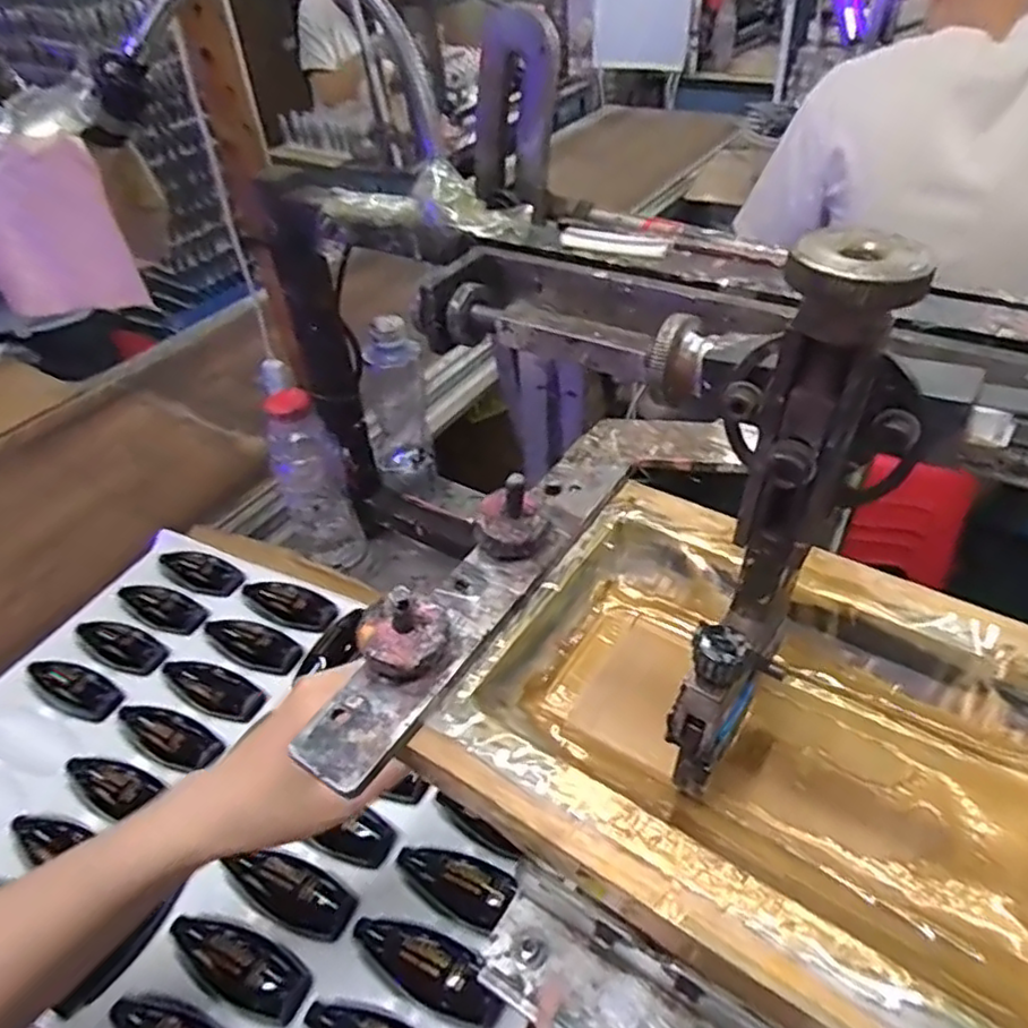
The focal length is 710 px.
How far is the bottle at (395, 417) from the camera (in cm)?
73.2
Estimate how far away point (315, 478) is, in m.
0.682
